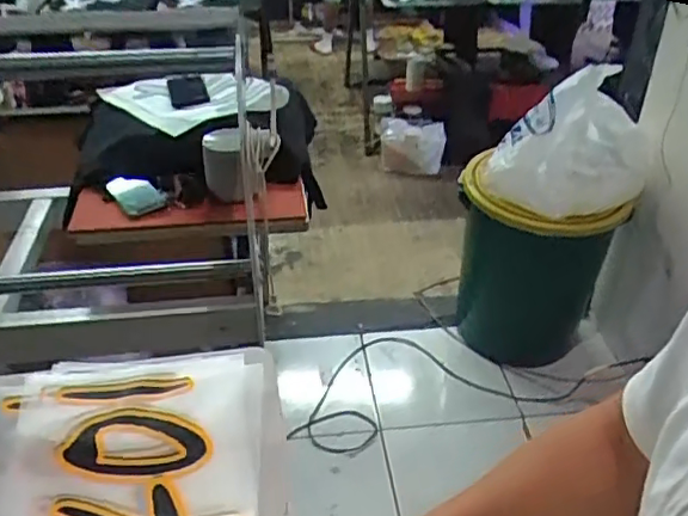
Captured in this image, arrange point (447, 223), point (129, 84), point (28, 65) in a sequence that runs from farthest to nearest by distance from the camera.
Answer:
1. point (447, 223)
2. point (129, 84)
3. point (28, 65)

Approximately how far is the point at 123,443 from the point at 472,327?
1393mm

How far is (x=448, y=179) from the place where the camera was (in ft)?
9.644

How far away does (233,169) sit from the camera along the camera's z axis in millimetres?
1088

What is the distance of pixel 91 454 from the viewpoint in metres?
0.771

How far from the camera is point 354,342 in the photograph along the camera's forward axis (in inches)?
78.05

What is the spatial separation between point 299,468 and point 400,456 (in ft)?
0.863

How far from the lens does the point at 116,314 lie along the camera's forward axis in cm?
103.2

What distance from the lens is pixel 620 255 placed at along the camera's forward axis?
68.06 inches

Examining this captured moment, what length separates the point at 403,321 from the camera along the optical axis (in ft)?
6.643

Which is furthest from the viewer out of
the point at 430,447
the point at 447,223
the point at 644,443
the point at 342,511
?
the point at 447,223

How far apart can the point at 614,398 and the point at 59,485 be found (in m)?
0.580

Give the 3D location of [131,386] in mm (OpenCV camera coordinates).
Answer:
(-268, 163, 846)

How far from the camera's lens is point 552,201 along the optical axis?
5.249 ft

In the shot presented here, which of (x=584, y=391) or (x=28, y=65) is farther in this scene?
(x=584, y=391)

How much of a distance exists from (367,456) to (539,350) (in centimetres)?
73.4

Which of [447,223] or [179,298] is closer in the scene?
[179,298]

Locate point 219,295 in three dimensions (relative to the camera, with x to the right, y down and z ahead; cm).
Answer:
(-19.8, 6.0, 105.8)

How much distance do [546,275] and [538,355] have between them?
285 millimetres

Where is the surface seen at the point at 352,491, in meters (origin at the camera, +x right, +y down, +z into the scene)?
(0.021, 0.558, 1.598)

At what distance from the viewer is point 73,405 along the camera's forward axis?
0.813m

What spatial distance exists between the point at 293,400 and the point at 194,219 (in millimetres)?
799

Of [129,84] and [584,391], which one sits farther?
[584,391]
